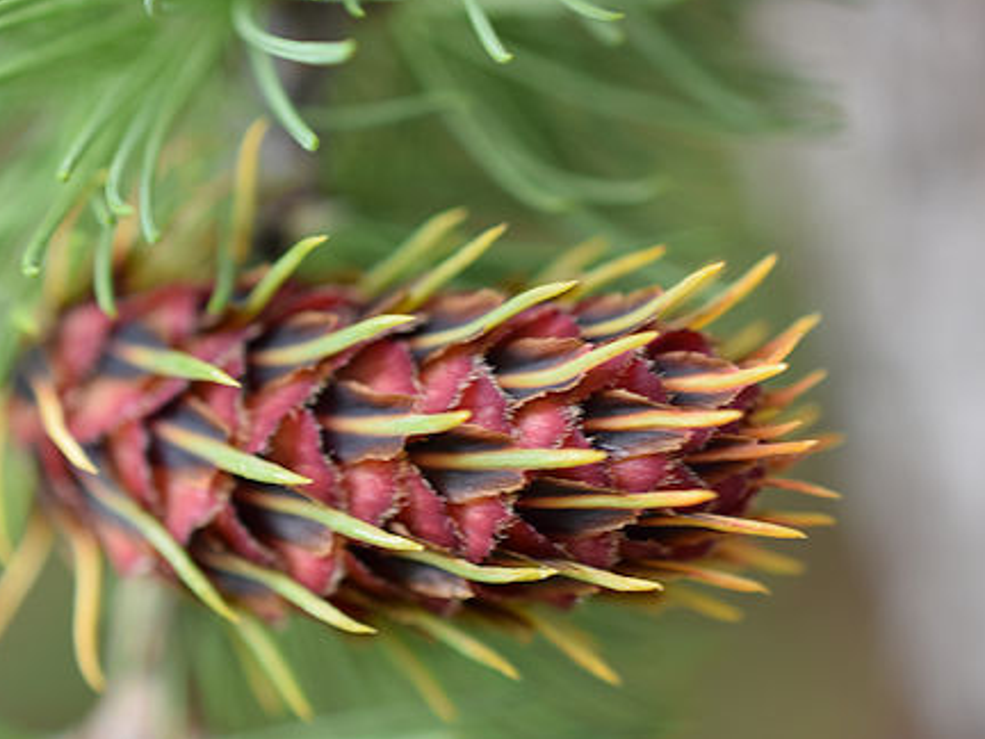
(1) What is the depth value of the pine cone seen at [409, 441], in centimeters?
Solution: around 8.5cm
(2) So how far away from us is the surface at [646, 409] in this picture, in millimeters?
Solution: around 82mm
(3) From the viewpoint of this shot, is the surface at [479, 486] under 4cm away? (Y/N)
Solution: N
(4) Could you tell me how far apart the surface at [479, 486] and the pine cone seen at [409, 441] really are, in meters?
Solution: around 0.004m
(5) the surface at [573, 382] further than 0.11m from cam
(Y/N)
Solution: N
